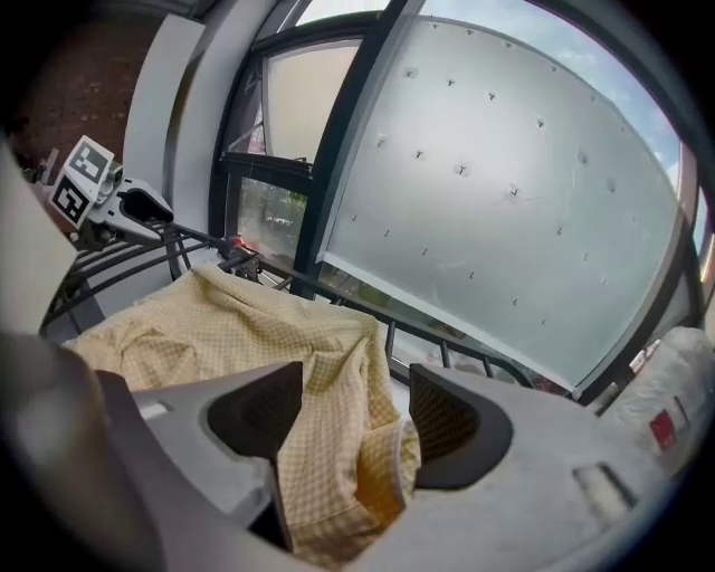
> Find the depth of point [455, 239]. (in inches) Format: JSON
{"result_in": 20.5}
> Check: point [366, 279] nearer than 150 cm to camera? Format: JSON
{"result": true}
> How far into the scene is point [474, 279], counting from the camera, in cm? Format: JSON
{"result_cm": 53.3}
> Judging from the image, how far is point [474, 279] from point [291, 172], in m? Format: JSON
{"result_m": 0.825}
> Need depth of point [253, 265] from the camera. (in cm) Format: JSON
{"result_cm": 32.2}
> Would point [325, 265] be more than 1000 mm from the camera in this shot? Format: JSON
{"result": false}
